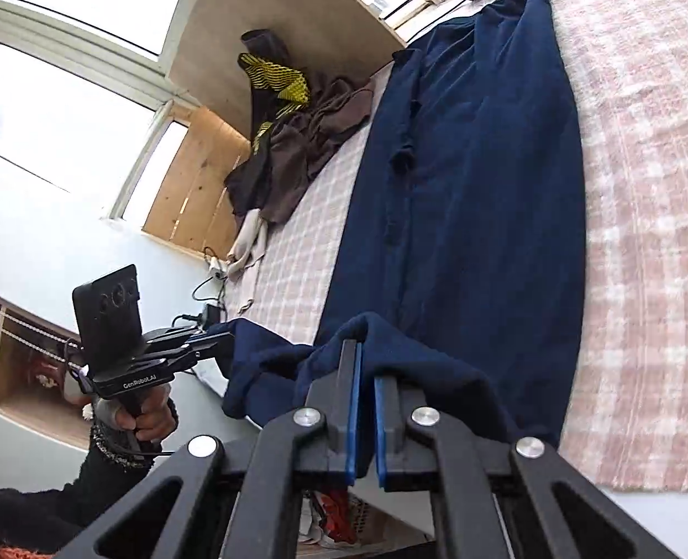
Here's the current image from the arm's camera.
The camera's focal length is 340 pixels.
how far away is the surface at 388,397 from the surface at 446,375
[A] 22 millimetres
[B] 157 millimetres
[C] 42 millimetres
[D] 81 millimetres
A
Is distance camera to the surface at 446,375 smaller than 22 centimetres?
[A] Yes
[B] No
A
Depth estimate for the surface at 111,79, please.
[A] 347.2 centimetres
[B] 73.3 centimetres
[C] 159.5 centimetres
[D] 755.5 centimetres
B
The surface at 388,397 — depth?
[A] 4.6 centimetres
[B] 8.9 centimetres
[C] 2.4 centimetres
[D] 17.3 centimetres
B
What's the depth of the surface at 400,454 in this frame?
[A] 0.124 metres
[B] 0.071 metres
B
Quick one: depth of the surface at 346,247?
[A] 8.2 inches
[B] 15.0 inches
B
